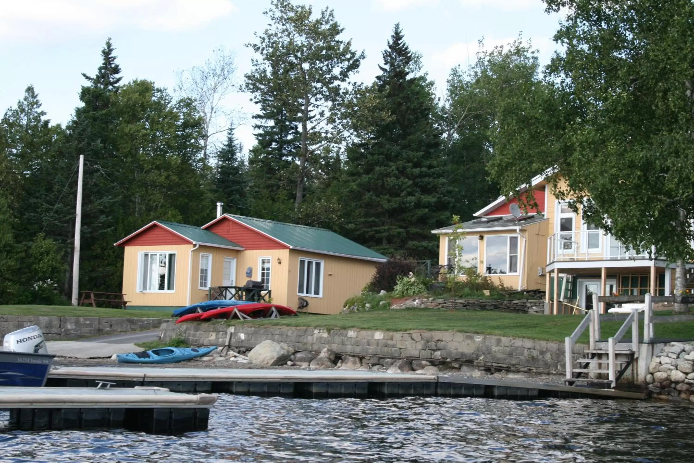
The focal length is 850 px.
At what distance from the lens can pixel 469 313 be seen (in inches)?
1115

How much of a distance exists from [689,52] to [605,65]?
88.5 inches

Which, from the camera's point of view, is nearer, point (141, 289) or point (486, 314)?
point (486, 314)

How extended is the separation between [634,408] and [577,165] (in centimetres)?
664

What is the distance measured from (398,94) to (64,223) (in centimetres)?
2131

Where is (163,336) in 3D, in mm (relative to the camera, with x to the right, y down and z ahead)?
(-5755, 3297, 26844)

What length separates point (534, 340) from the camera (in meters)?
20.2

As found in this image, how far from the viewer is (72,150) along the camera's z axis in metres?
45.2

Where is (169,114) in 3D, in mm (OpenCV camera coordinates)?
(-11023, -7269, 53094)

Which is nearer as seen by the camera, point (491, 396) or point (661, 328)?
point (491, 396)

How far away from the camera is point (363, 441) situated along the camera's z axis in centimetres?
1273

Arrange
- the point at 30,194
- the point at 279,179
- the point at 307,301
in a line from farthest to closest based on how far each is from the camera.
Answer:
the point at 279,179 → the point at 30,194 → the point at 307,301

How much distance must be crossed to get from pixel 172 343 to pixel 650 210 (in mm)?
14488

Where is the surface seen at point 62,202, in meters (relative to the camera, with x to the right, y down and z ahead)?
(-15.07, -1.55, 45.19)

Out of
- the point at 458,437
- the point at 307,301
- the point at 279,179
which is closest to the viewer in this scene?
the point at 458,437

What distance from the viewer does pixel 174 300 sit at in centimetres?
3534

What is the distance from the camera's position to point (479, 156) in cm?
6072

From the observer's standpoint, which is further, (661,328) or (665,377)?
(661,328)

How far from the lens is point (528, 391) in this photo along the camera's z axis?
1800 centimetres

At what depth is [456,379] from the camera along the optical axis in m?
18.7

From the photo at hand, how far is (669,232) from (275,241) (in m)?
18.1

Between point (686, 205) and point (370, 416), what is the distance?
10368mm

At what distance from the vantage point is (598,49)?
21422mm
